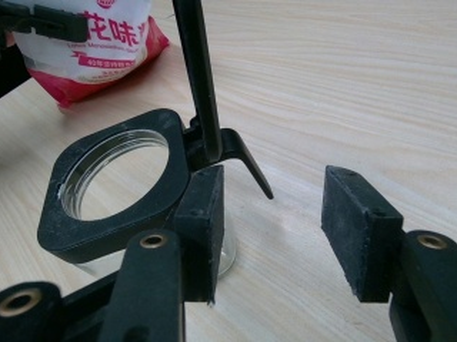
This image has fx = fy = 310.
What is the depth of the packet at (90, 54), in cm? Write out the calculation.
Physical size ≈ 13.5 cm
Edge pixels: (23, 54), (157, 54)
Size in the image = 157 - 23 = 134 px
Depth = focal length × physical size / size in the image = 310 × 13.5 / 134 = 31.2 cm
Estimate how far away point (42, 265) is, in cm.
23.0
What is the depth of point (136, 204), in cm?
13.1
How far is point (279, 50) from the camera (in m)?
0.334
